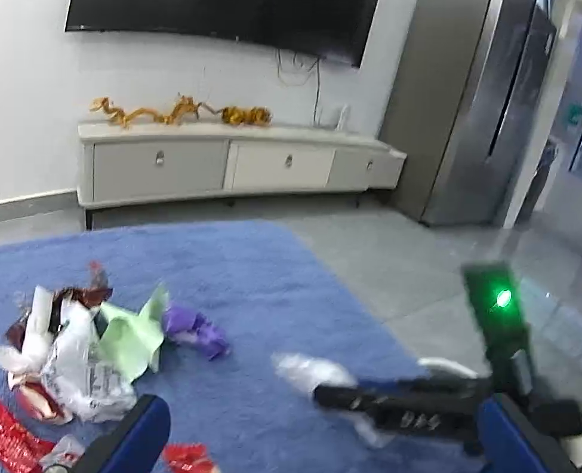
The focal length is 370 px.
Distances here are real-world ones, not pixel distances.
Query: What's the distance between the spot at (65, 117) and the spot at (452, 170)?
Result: 2.08 m
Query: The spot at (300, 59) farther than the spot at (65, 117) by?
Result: 0.51 m
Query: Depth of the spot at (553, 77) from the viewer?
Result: 2.14 m
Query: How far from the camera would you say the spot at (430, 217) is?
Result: 2.18 m
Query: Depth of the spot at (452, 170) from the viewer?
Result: 2.05 m
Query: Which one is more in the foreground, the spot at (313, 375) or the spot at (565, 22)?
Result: The spot at (313, 375)
